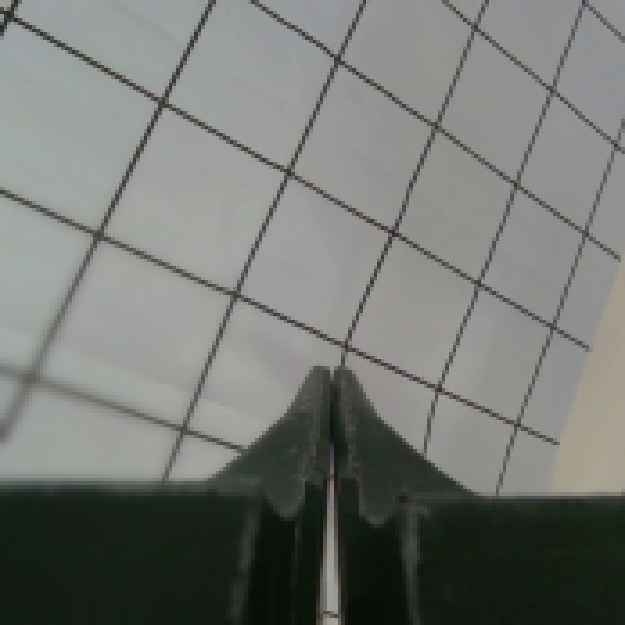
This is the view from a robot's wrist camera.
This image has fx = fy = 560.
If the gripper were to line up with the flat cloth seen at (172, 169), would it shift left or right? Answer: left
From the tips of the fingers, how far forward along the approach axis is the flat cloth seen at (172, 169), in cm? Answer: about 18.1 cm
